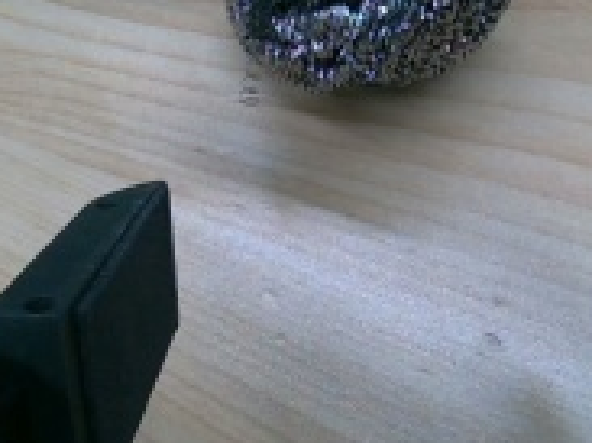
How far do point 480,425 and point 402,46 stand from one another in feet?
0.218

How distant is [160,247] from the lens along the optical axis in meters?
0.093

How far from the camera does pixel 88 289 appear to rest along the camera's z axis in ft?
0.239

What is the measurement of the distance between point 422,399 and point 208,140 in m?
0.071

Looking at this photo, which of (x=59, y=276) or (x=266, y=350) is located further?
(x=266, y=350)

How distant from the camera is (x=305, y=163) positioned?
14.9 cm

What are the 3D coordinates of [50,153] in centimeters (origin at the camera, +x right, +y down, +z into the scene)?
(-5.3, -1.5, 15.6)

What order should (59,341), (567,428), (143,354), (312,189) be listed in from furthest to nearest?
(312,189), (567,428), (143,354), (59,341)

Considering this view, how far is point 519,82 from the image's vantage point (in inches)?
6.11

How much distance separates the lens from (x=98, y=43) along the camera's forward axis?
0.171 meters

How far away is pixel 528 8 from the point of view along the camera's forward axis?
0.544ft

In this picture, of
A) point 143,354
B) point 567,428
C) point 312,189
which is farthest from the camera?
point 312,189

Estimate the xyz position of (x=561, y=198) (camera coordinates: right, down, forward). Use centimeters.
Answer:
(5.4, -0.5, 14.0)

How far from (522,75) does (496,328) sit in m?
0.061

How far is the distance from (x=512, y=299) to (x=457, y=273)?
0.011 metres

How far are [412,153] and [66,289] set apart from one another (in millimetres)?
93

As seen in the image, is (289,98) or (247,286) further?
(289,98)

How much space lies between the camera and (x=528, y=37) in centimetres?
16.1

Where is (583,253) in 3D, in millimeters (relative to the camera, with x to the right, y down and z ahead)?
(56, 6, 134)

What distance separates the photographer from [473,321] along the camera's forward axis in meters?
0.129

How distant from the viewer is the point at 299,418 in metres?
0.123

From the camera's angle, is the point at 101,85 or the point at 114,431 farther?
the point at 101,85

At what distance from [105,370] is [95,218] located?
0.070 ft
